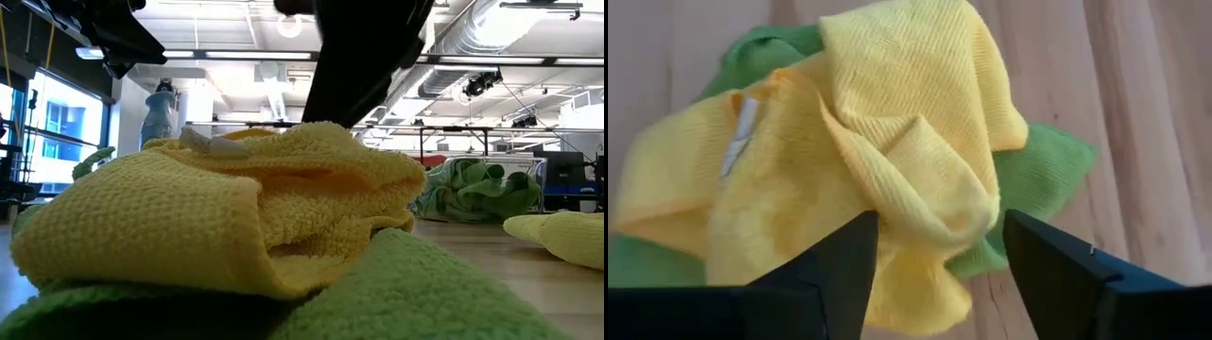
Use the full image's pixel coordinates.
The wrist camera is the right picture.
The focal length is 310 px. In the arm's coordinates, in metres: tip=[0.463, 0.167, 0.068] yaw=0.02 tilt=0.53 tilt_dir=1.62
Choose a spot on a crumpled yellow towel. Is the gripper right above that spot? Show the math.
Crumpled yellow towel: at (890, 123)
Where the gripper would land: (944, 223)
Error right in the picture ≈ -0.021 m
Error up in the picture ≈ 0.039 m
Picture right, in the arm's axes = (cos(yaw), sin(yaw)) = (cos(0.02), sin(0.02)) = (1.000, 0.020)
Picture up, in the arm's axes = (-sin(yaw), cos(yaw)) = (-0.020, 1.000)
Move = error right · picture right + error up · picture up = -0.021 · (1.000, 0.020) + 0.039 · (-0.020, 1.000) = (-0.022, 0.039) m
Target = tip + move = (0.463, 0.167) + (-0.022, 0.039) = (0.441, 0.206) m
Length of the move = √((-0.022)² + 0.039²) = 0.045 m
Lined up (within 0.02 m)? 0.045 ≥ 0.02, so no
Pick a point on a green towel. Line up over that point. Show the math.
Green towel: at (1042, 170)
Where the gripper would land: (944, 223)
Error right in the picture ≈ 0.059 m
Error up in the picture ≈ 0.030 m
Picture right, in the arm's axes = (cos(yaw), sin(yaw)) = (cos(0.02), sin(0.02)) = (1.000, 0.020)
Picture up, in the arm's axes = (-sin(yaw), cos(yaw)) = (-0.020, 1.000)
Move = error right · picture right + error up · picture up = 0.059 · (1.000, 0.020) + 0.030 · (-0.020, 1.000) = (0.058, 0.031) m
Target = tip + move = (0.463, 0.167) + (0.058, 0.031) = (0.521, 0.198) m
Length of the move = √(0.058² + 0.031²) = 0.066 m
Lined up before moving (within 0.02 m)? 0.066 ≥ 0.02, so no
